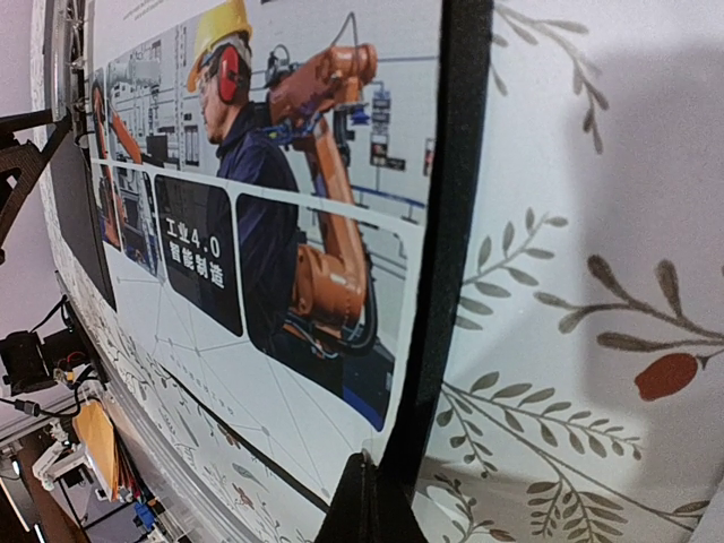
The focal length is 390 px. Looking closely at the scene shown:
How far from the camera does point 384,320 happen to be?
0.075 meters

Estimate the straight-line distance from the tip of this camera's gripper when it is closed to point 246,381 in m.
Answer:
0.056

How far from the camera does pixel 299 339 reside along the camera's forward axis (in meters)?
0.096

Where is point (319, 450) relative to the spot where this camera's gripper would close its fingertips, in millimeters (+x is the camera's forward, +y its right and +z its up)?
(18, -15, -4)

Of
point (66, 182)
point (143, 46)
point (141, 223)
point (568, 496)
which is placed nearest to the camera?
point (568, 496)

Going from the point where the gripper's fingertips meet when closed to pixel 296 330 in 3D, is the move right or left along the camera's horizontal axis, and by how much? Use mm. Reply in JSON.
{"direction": "left", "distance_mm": 18}

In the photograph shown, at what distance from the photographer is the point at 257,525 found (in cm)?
20.1

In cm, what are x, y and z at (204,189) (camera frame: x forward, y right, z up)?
(10.5, -4.7, 2.4)

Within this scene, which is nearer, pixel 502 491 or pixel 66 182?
pixel 502 491

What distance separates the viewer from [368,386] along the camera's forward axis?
0.278 ft

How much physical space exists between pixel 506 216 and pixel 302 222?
4.3 cm

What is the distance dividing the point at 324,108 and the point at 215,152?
0.043 m

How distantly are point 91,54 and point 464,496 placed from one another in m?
0.253

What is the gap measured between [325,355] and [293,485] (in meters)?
0.082

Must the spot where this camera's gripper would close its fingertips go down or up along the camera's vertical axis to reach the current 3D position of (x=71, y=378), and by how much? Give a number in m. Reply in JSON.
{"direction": "down", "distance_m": 0.101}

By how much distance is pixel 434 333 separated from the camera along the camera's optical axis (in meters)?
0.071

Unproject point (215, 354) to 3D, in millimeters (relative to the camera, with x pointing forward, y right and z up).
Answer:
(136, -56, -32)

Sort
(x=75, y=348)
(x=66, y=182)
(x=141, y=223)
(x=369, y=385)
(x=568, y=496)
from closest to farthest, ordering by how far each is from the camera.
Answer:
(x=568, y=496) → (x=369, y=385) → (x=141, y=223) → (x=66, y=182) → (x=75, y=348)

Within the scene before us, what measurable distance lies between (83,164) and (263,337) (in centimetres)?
21.2

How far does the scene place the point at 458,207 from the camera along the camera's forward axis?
2.39 inches

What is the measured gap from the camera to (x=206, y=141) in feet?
0.320

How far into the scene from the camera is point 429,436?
0.267 feet

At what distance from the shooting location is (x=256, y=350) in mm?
113

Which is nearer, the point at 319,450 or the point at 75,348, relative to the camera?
the point at 319,450

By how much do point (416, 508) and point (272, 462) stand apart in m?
0.072

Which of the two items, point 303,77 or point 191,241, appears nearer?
point 303,77

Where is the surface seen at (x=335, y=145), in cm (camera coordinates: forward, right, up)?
(7.0, -0.5, 2.3)
